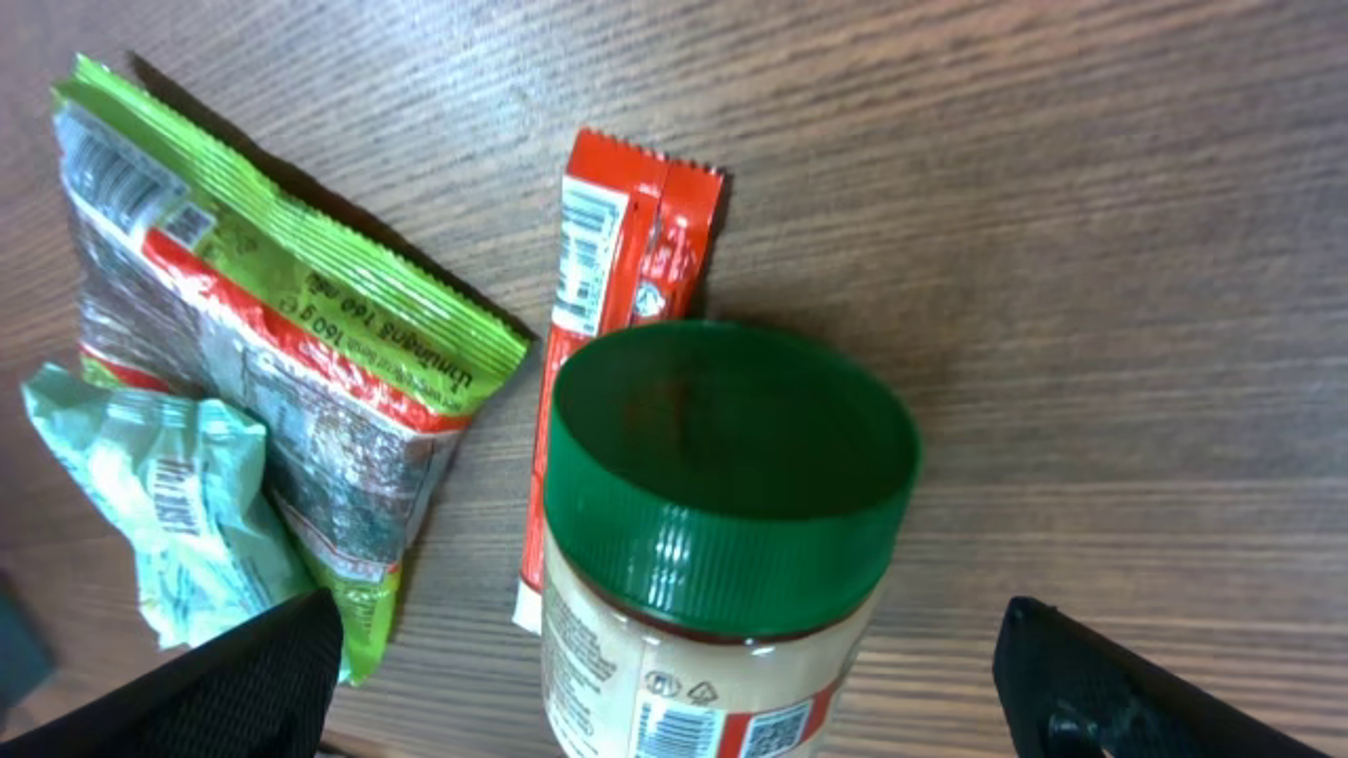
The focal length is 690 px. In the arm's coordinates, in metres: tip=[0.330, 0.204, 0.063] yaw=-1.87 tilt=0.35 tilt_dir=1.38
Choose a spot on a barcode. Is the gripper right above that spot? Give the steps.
Barcode: pixel (592, 203)
Going straight down, the gripper lands at: (684, 589)
Gap right in the image: about -0.042 m
Gap up in the image: about 0.041 m
Image right, in the arm's axes = (cos(yaw), sin(yaw)) = (cos(-1.87), sin(-1.87)) = (-0.295, -0.956)
Image up, in the arm's axes = (-sin(yaw), cos(yaw)) = (0.956, -0.295)
Move = gap right * image right + gap up * image up = -0.042 * (-0.295, -0.956) + 0.041 * (0.956, -0.295) = (0.052, 0.028) m
Target = tip + move = (0.330, 0.204) + (0.052, 0.028) = (0.382, 0.232) m
Length of the move = sqrt(0.052^2 + 0.028^2) = 0.059 m
Lined up (within 0.02 m)? 0.059 >= 0.02, so no
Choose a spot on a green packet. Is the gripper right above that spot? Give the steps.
Green packet: pixel (249, 306)
Going straight down, the gripper lands at: (684, 589)
Gap right in the image: about -0.132 m
Gap up in the image: about 0.013 m
Image right, in the arm's axes = (cos(yaw), sin(yaw)) = (cos(-1.87), sin(-1.87)) = (-0.295, -0.956)
Image up, in the arm's axes = (-sin(yaw), cos(yaw)) = (0.956, -0.295)
Move = gap right * image right + gap up * image up = -0.132 * (-0.295, -0.956) + 0.013 * (0.956, -0.295) = (0.051, 0.122) m
Target = tip + move = (0.330, 0.204) + (0.051, 0.122) = (0.381, 0.326) m
Length of the move = sqrt(0.051^2 + 0.122^2) = 0.132 m
Lined up (within 0.02 m)? 0.132 >= 0.02, so no
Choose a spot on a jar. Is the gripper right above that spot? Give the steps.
Jar: pixel (738, 449)
Going straight down, the gripper lands at: (684, 589)
Gap right in the image: about 0.003 m
Gap up in the image: about 0.015 m
Image right, in the arm's axes = (cos(yaw), sin(yaw)) = (cos(-1.87), sin(-1.87)) = (-0.295, -0.956)
Image up, in the arm's axes = (-sin(yaw), cos(yaw)) = (0.956, -0.295)
Move = gap right * image right + gap up * image up = 0.003 * (-0.295, -0.956) + 0.015 * (0.956, -0.295) = (0.013, -0.007) m
Target = tip + move = (0.330, 0.204) + (0.013, -0.007) = (0.343, 0.197) m
Length of the move = sqrt(0.013^2 + (-0.007)^2) = 0.015 m
Lined up (within 0.02 m)? 0.015 < 0.02, so yes
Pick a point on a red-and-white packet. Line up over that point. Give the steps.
Red-and-white packet: pixel (639, 196)
Going straight down, the gripper lands at: (684, 589)
Gap right in the image: about -0.032 m
Gap up in the image: about 0.043 m
Image right, in the arm's axes = (cos(yaw), sin(yaw)) = (cos(-1.87), sin(-1.87)) = (-0.295, -0.956)
Image up, in the arm's axes = (-sin(yaw), cos(yaw)) = (0.956, -0.295)
Move = gap right * image right + gap up * image up = -0.032 * (-0.295, -0.956) + 0.043 * (0.956, -0.295) = (0.051, 0.018) m
Target = tip + move = (0.330, 0.204) + (0.051, 0.018) = (0.381, 0.222) m
Length of the move = sqrt(0.051^2 + 0.018^2) = 0.054 m
Already lined up (within 0.02 m)? 0.054 >= 0.02, so no
